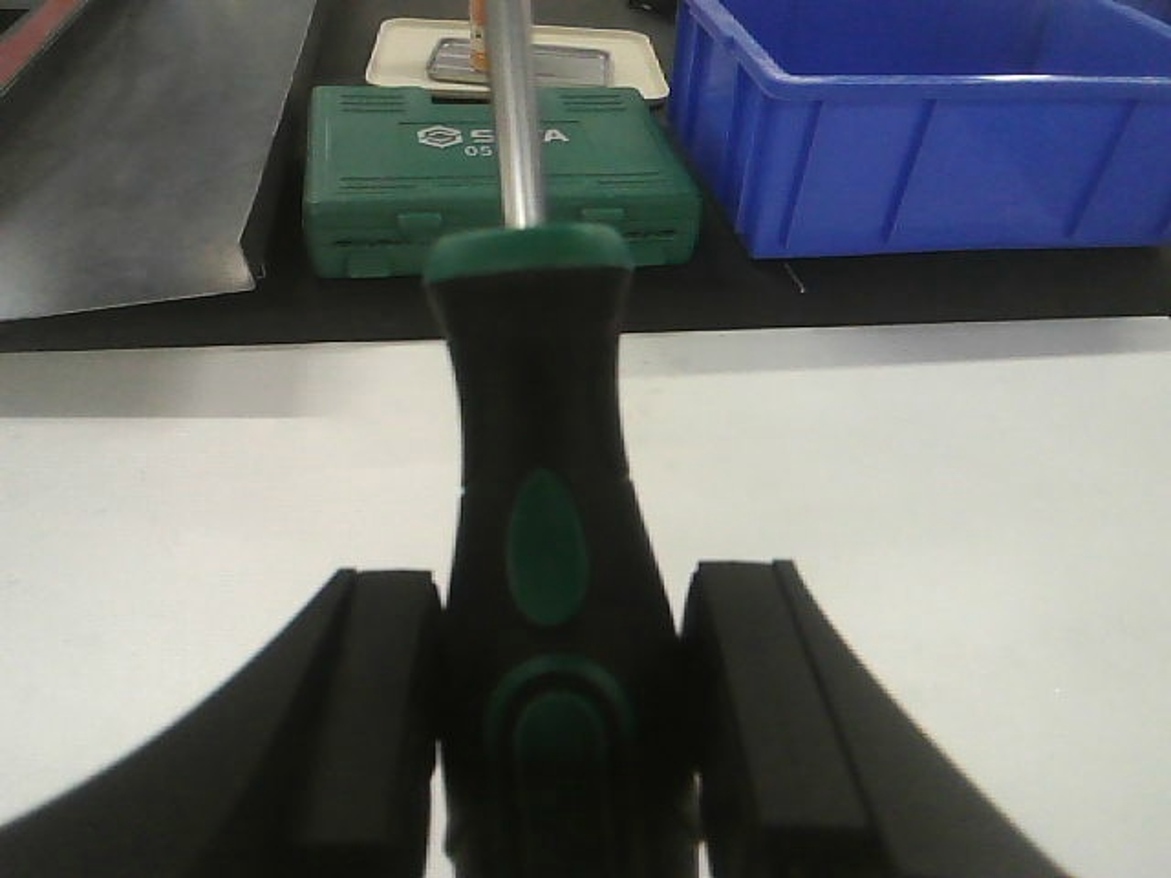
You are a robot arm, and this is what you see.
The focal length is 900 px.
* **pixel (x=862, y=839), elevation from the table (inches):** 15.4
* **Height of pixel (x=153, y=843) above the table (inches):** 15.4
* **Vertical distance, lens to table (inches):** 18.0
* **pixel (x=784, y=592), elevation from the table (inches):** 14.9
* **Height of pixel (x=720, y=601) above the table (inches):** 15.0
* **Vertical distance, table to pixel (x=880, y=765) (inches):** 15.3
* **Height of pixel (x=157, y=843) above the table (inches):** 15.4
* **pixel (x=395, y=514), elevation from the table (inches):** 0.0
